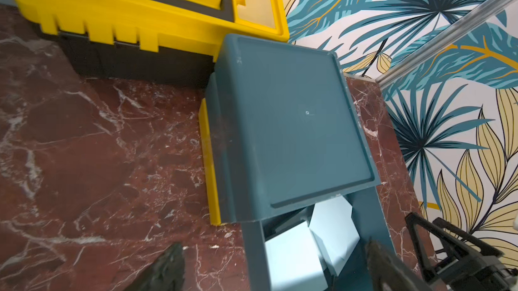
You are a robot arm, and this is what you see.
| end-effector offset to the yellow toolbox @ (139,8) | Left 6.7 inches; up 3.8 inches; forward 9.4 inches |
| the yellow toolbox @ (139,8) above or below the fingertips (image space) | Above |
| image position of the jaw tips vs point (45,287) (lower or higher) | Higher |
